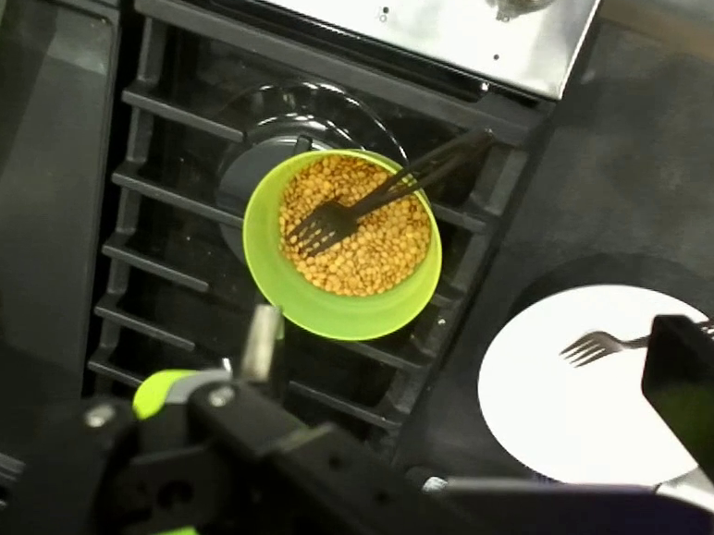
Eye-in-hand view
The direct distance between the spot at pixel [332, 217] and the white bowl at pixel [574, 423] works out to 277 millimetres.
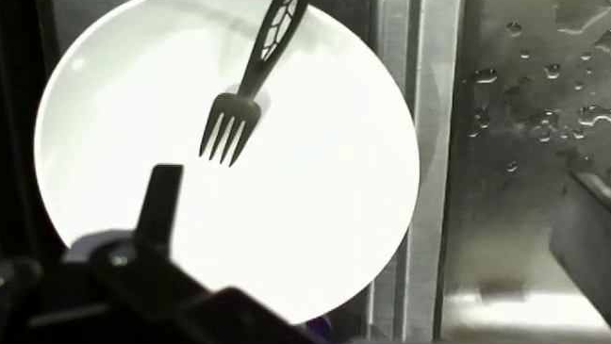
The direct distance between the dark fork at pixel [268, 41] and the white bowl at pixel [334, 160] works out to 80 millimetres.
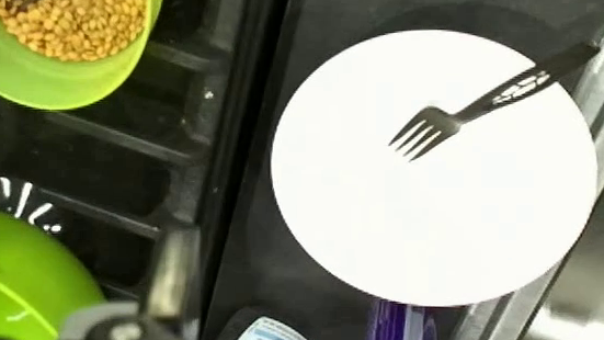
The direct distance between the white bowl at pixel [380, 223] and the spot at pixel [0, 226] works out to 228 millimetres.
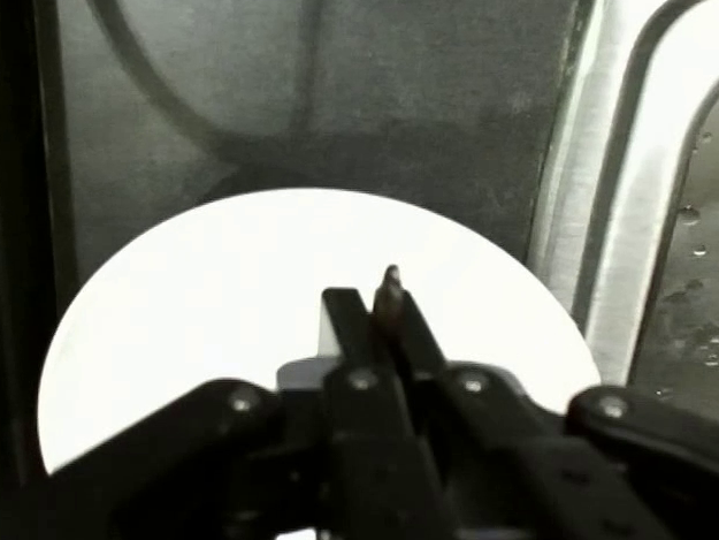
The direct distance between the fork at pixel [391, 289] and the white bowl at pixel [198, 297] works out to 112 millimetres.
